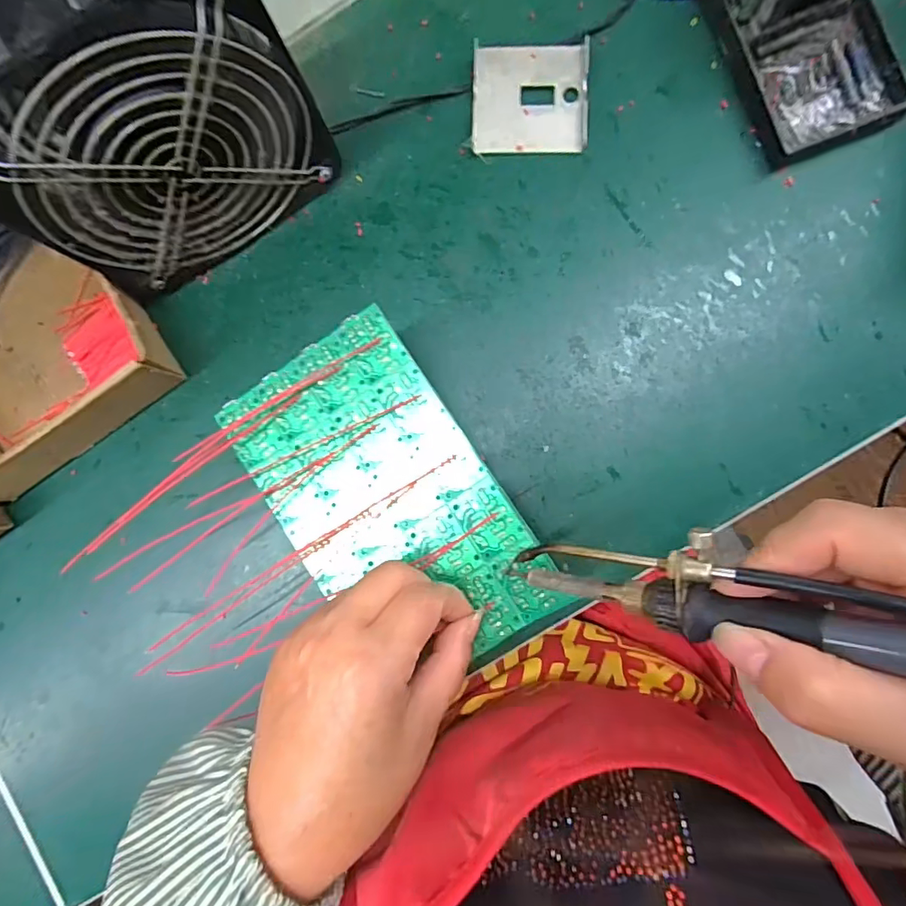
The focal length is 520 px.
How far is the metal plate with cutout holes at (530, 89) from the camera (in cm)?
32.2
